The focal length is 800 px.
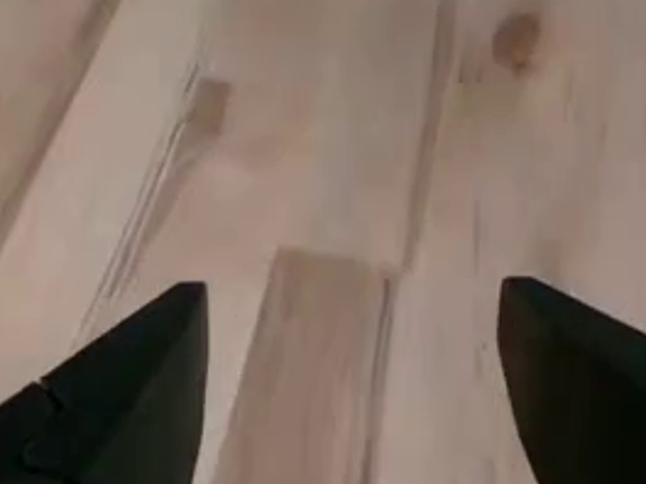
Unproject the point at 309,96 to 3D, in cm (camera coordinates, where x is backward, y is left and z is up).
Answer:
(-28.3, 0.5, 5.3)

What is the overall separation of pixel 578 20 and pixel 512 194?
84 millimetres

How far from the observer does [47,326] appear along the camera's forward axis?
9.60 inches

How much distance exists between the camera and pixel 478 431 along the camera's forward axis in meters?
0.225

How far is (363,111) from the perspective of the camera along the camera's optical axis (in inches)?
11.00

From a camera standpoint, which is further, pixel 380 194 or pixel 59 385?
pixel 380 194

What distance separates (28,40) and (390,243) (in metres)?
0.165

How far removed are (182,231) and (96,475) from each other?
0.199 meters

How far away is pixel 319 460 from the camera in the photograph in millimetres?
223

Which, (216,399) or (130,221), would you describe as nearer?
(216,399)

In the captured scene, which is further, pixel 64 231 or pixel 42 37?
pixel 42 37

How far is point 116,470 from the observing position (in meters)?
0.068

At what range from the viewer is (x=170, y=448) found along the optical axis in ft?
0.279

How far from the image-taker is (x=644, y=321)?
0.783ft

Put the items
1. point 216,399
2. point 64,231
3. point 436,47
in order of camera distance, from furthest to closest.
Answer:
point 436,47 → point 64,231 → point 216,399

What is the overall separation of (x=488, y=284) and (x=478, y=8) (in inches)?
4.59

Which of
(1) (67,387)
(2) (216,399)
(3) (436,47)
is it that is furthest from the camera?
(3) (436,47)

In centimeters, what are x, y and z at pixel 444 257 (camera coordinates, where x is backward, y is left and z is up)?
(-25.1, -3.8, -0.4)

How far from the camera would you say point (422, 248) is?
0.252 metres

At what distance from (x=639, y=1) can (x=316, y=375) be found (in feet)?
0.624

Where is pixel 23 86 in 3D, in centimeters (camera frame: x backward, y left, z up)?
(-29.0, 11.3, 5.8)

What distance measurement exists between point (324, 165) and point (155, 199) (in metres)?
0.058

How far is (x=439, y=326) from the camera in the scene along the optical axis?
0.240 m
